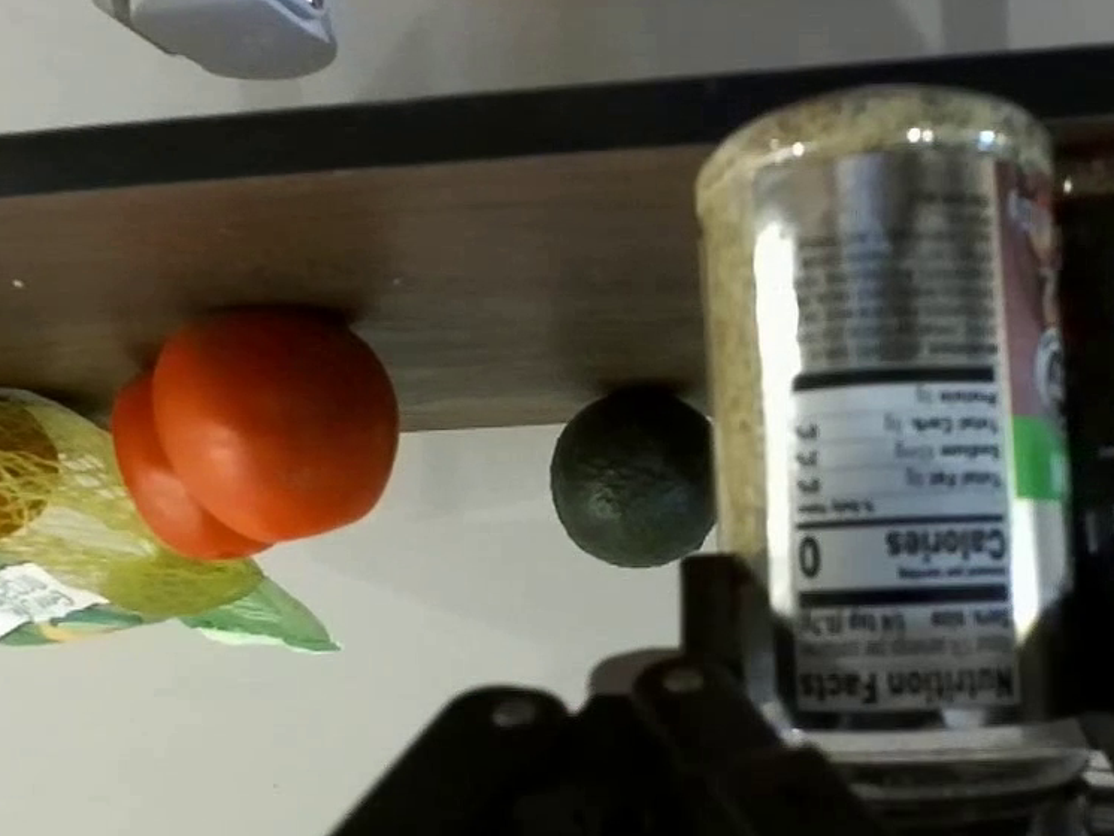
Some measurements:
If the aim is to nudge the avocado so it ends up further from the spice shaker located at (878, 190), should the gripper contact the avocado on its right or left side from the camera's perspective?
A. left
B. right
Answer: B
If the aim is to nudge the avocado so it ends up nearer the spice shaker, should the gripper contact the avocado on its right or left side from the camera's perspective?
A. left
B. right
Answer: A
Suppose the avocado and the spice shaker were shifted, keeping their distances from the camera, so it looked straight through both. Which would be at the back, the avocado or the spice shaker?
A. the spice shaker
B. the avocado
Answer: B
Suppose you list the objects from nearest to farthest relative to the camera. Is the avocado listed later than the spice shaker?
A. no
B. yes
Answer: B
